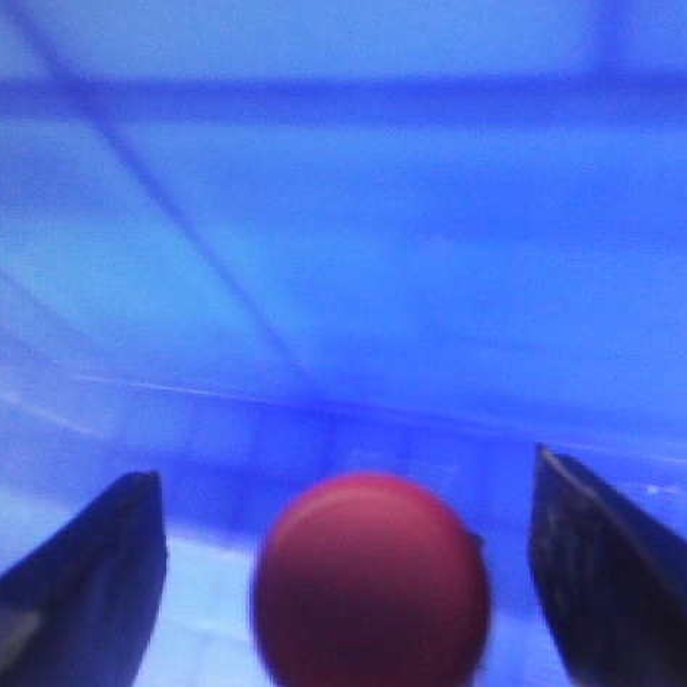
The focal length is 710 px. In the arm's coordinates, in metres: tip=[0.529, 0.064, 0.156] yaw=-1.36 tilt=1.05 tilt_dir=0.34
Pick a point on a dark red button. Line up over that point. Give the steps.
Dark red button: at (369, 582)
Where the gripper would land: (347, 515)
Offset right in the image ~ 0.004 m
Offset up in the image ~ -0.012 m
Image right, in the arm's axes = (cos(yaw), sin(yaw)) = (cos(-1.36), sin(-1.36)) = (0.209, -0.978)
Image up, in the arm's axes = (-sin(yaw), cos(yaw)) = (0.978, 0.209)
Move = offset right * image right + offset up * image up = 0.004 * (0.209, -0.978) + (-0.012) * (0.978, 0.209) = (-0.011, -0.006) m
Target = tip + move = (0.529, 0.064) + (-0.011, -0.006) = (0.518, 0.058) m
Length of the move = sqrt((-0.011)**2 + (-0.006)**2) = 0.013 m
Lined up already (within 0.02 m)? 0.013 < 0.02, so yes
